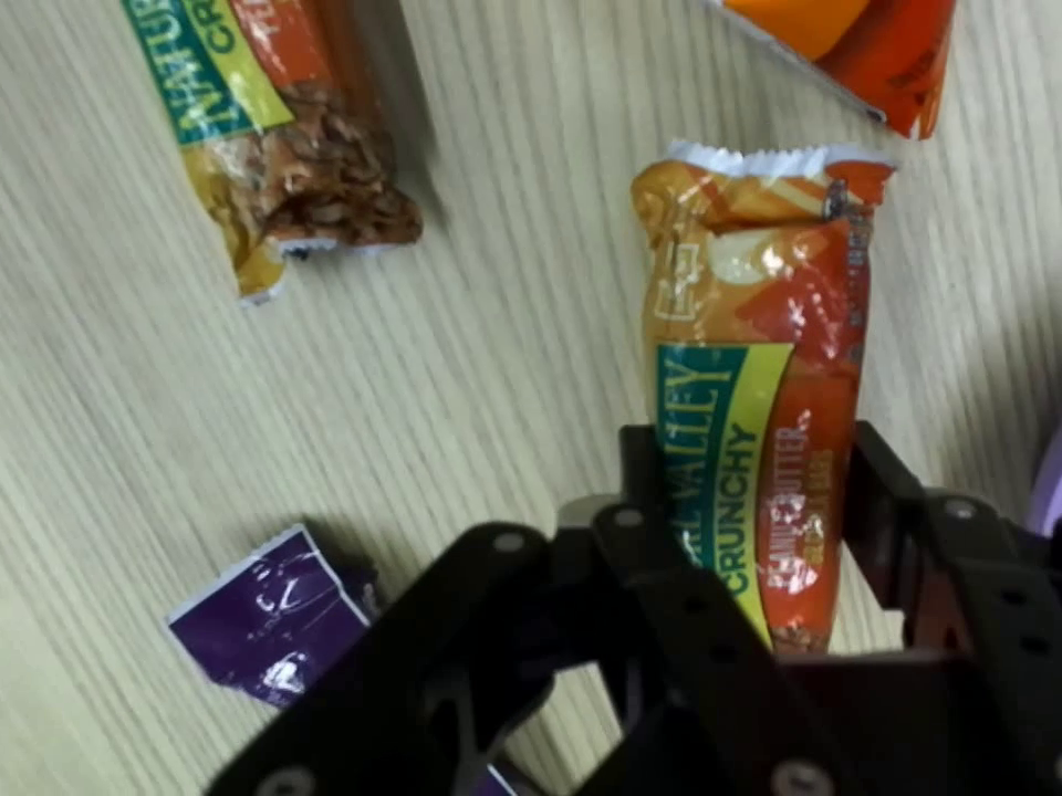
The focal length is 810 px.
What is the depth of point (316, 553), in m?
0.21
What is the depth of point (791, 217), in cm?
14.4
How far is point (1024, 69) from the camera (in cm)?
18.0
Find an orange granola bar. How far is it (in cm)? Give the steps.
Pixel: (741, 299)
Endpoints: (650, 377), (856, 404)
Apparent size = √((856 - 650)² + (404 - 377)²) = 208 px
True size ≈ 3.9 cm
Distance from the camera = focal length × true size / apparent size = 810 × 3.9 / 208 = 15.2 cm
